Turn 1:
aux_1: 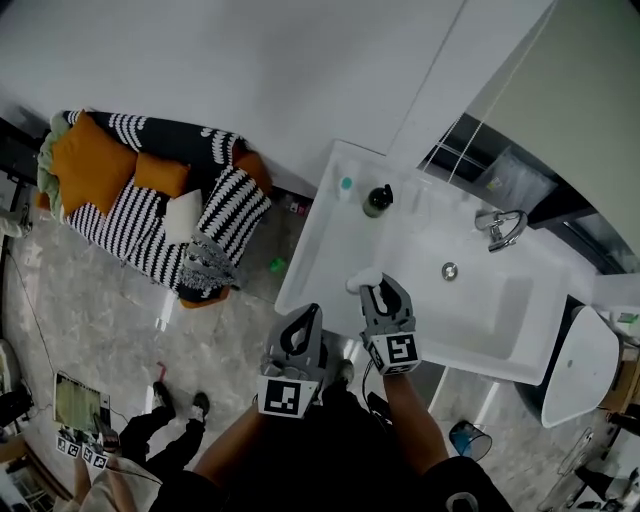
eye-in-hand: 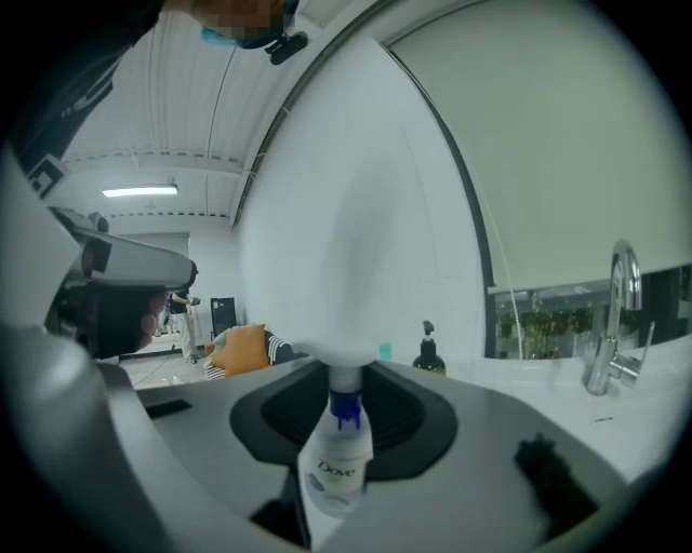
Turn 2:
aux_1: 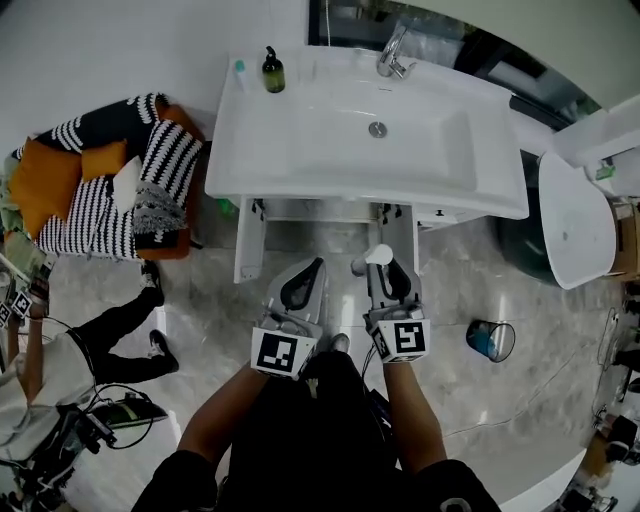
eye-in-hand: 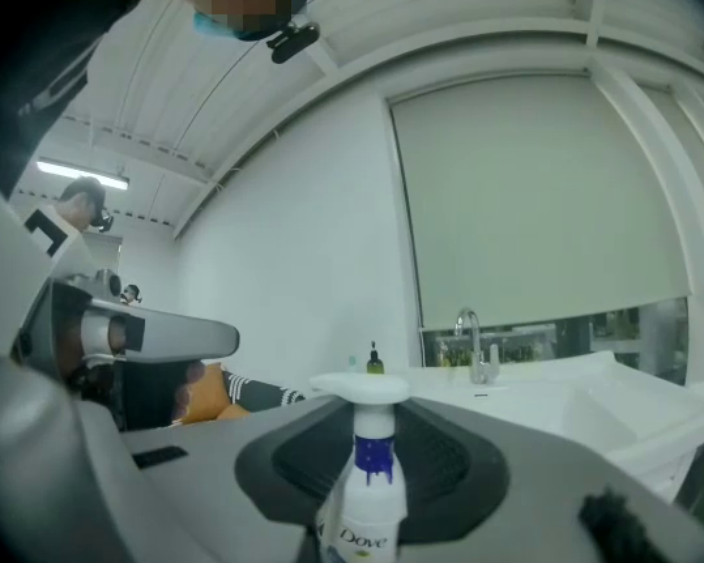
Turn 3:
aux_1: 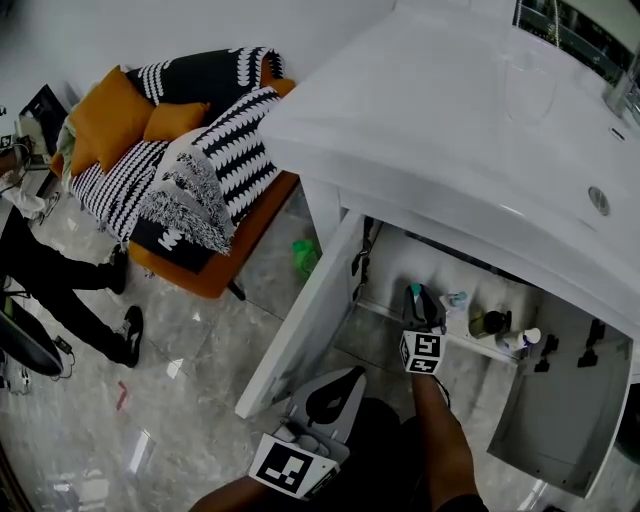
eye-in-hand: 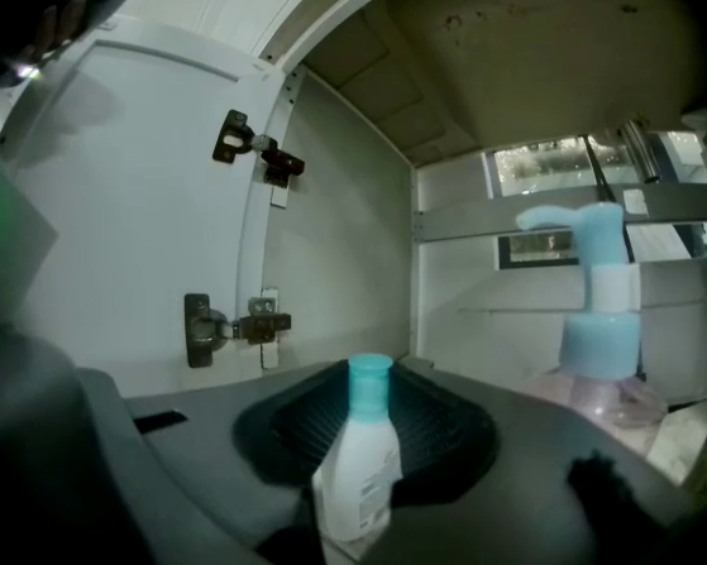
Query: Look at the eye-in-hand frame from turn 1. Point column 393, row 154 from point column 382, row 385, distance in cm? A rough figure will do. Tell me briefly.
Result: Straight line: 57 cm.
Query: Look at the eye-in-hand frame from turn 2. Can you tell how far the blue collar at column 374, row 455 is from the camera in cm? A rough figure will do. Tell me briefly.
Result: Maybe 8 cm.
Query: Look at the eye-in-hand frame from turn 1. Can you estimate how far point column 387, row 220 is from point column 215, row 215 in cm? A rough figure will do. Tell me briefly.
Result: Around 401 cm, point to point.
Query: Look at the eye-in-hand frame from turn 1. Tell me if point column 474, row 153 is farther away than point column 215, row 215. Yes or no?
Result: no
